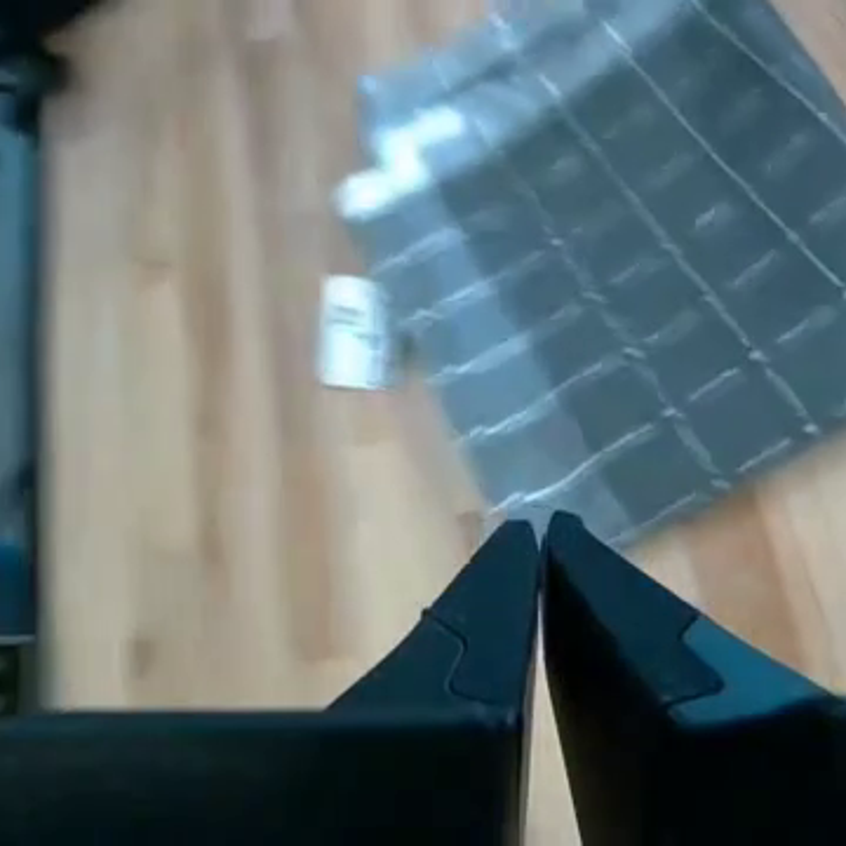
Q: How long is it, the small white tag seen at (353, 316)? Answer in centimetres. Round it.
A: 6 cm
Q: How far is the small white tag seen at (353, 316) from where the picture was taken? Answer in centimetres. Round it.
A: 37 cm
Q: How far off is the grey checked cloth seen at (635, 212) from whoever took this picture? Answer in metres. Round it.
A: 0.33 m
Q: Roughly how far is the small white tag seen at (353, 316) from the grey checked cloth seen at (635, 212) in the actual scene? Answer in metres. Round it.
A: 0.14 m
